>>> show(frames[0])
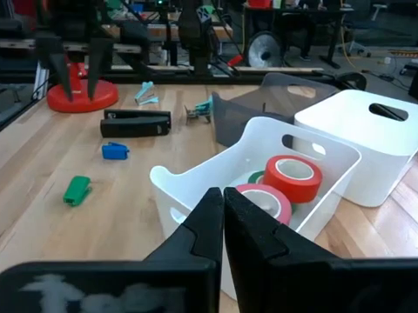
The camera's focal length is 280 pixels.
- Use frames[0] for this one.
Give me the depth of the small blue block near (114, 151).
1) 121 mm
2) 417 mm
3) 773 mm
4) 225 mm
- 2) 417 mm
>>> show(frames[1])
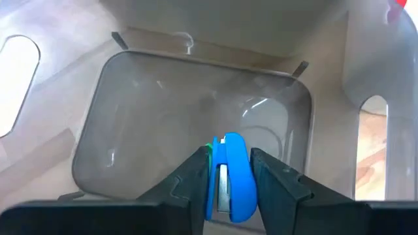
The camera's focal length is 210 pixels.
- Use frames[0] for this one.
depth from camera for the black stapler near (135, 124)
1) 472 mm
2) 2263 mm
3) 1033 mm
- 1) 472 mm
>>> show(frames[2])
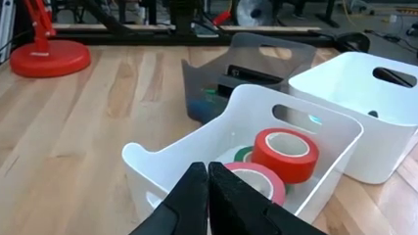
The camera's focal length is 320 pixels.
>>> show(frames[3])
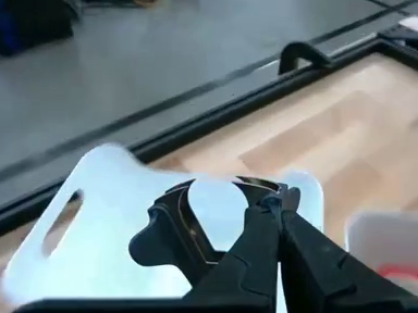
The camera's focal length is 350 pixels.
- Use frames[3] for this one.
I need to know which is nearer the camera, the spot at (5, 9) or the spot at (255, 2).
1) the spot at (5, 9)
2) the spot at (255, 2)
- 1) the spot at (5, 9)
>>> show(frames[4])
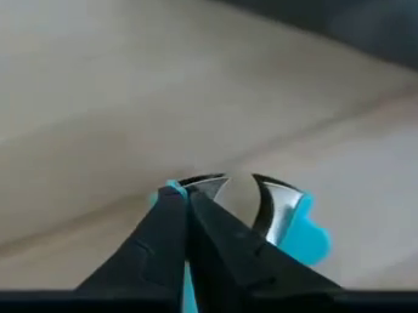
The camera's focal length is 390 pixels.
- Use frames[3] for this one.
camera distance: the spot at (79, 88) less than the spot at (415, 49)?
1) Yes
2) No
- 2) No
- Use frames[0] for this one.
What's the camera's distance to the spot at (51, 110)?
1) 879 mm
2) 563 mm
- 2) 563 mm
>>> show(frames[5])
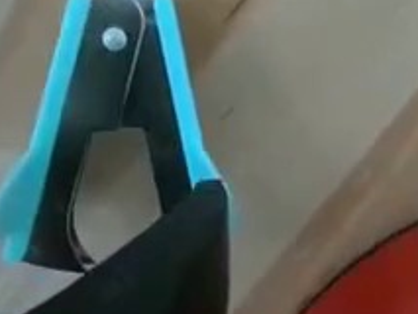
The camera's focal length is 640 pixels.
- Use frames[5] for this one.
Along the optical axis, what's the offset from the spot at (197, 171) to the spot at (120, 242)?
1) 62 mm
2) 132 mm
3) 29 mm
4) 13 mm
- 3) 29 mm
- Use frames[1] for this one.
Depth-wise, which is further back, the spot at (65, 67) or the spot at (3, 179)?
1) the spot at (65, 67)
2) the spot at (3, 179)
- 1) the spot at (65, 67)
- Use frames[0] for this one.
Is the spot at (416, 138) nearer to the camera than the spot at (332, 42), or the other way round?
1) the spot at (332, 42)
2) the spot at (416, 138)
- 2) the spot at (416, 138)
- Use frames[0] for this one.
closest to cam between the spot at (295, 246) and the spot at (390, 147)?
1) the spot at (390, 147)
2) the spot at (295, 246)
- 2) the spot at (295, 246)
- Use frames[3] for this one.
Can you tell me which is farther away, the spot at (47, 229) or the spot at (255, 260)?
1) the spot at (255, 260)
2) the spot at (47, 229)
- 2) the spot at (47, 229)
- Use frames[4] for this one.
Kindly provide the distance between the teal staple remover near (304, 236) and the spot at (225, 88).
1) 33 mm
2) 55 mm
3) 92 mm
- 2) 55 mm
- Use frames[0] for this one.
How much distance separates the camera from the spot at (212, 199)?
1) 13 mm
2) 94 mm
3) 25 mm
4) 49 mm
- 2) 94 mm
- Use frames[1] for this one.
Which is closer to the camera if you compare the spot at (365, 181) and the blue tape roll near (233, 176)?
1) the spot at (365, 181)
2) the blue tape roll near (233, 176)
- 2) the blue tape roll near (233, 176)
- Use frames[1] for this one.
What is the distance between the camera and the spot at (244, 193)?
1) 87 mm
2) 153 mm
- 1) 87 mm
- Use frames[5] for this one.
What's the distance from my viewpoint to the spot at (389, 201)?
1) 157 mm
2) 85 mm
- 1) 157 mm
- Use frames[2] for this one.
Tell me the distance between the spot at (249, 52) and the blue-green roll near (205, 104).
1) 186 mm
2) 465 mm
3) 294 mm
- 3) 294 mm
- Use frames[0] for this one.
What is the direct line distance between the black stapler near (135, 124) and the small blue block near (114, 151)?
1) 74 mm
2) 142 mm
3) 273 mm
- 1) 74 mm
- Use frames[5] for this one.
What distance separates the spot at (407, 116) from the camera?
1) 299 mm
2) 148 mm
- 2) 148 mm
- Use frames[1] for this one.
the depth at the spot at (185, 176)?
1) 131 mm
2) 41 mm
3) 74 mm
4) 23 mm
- 3) 74 mm
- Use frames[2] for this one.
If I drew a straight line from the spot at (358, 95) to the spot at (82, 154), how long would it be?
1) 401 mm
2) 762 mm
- 1) 401 mm
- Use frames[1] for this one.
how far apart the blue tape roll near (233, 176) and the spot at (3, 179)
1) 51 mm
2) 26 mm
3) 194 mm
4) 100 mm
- 3) 194 mm
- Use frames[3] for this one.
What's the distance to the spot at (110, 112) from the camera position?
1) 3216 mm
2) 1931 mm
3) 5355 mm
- 2) 1931 mm
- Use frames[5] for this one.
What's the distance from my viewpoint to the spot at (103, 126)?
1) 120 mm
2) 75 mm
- 1) 120 mm
